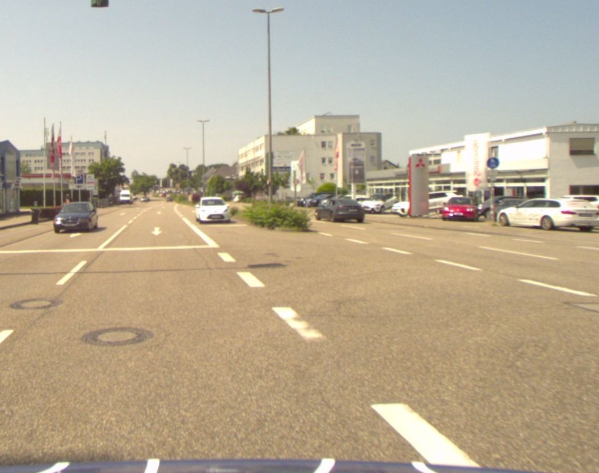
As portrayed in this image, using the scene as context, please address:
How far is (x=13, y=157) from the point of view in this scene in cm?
4479

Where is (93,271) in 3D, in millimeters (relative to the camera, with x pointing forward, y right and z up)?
(10913, -4687, -811)

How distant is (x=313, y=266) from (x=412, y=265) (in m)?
2.30

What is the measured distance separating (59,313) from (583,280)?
32.6 ft

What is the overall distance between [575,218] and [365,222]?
9.61 metres

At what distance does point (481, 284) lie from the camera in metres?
10.8

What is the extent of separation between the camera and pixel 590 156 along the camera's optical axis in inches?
1884

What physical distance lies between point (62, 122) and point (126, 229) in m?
20.1

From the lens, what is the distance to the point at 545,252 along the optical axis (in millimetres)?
18070

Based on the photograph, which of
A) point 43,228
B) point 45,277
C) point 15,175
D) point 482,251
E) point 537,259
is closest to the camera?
point 45,277

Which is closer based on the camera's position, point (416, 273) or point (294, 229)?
point (416, 273)

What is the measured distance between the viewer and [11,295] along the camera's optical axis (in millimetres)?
8064

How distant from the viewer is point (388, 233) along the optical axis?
23980 millimetres

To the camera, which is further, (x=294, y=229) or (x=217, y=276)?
(x=294, y=229)

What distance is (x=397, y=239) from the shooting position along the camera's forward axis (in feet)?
67.4

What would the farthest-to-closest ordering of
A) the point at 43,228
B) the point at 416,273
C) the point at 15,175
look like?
1. the point at 15,175
2. the point at 43,228
3. the point at 416,273

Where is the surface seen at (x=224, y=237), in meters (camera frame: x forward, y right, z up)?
(18.77, -2.93, -0.05)

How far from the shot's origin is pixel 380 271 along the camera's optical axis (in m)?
11.5

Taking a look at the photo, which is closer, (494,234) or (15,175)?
(494,234)

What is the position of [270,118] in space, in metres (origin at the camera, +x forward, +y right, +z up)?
(24.60, -1.65, 5.59)

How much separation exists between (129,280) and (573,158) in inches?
1766

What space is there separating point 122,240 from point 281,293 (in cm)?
1111

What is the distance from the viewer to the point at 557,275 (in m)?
12.7
